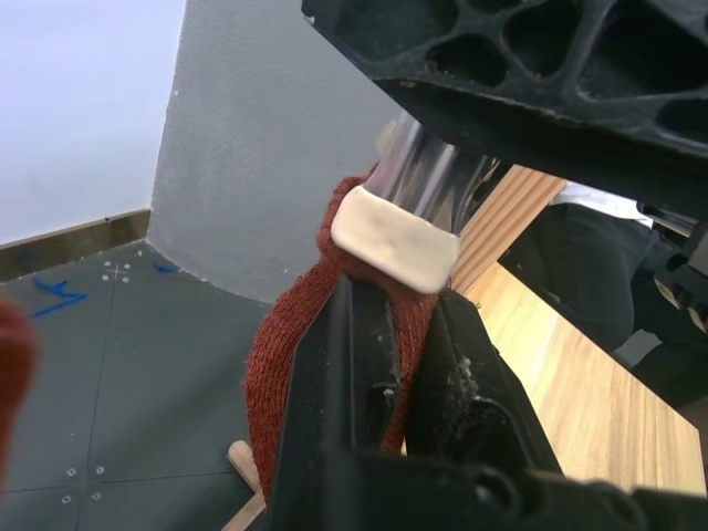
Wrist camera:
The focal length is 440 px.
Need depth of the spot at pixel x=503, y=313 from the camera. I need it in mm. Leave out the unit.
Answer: 455
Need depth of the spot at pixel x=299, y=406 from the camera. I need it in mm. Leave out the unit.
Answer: 60
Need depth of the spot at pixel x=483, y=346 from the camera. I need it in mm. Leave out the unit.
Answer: 68
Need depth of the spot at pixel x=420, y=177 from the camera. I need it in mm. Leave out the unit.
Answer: 66
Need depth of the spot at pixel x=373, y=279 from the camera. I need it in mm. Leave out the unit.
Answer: 71
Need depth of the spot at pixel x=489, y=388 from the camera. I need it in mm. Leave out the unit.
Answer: 61
